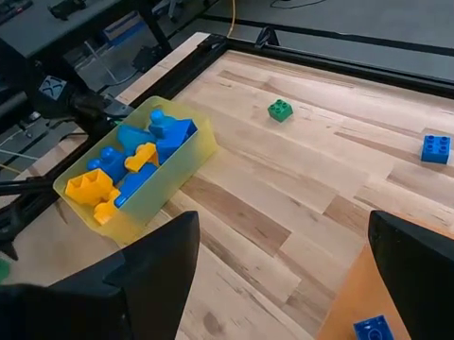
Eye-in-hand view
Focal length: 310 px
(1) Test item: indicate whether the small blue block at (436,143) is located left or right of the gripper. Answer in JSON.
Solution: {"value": "right"}
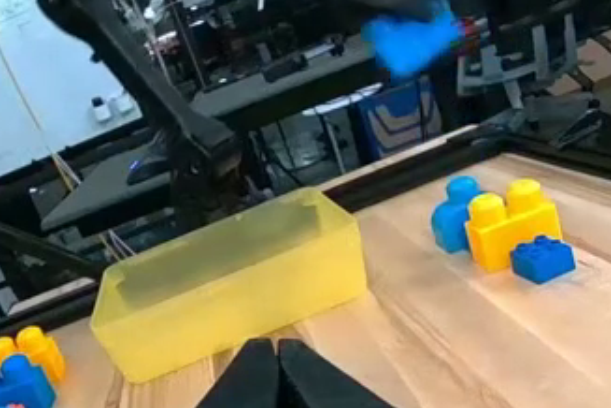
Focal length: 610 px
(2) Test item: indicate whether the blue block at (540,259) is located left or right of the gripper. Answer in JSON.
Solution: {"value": "right"}
